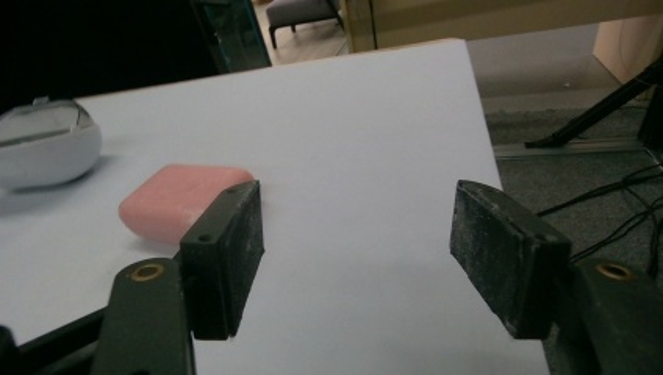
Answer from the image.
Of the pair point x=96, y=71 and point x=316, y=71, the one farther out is point x=96, y=71.
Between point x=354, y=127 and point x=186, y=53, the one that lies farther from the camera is point x=186, y=53.
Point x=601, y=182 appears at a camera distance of 100.0 centimetres.
